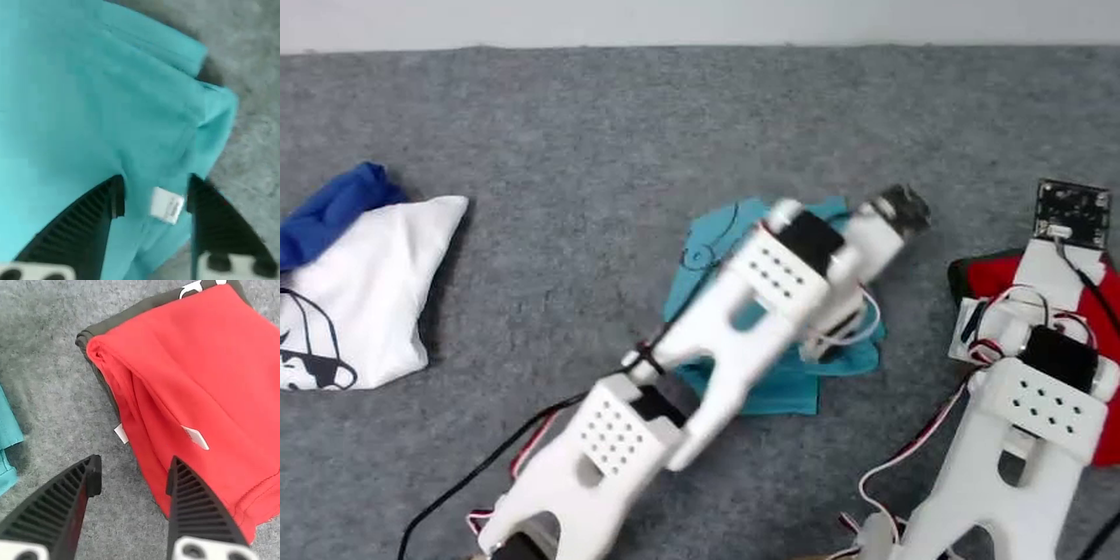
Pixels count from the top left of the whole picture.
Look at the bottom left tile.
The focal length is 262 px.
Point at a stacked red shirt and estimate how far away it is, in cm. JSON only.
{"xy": [208, 367], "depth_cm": 18.2}
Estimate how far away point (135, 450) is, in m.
0.185
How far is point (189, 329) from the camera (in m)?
0.186
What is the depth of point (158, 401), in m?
0.157
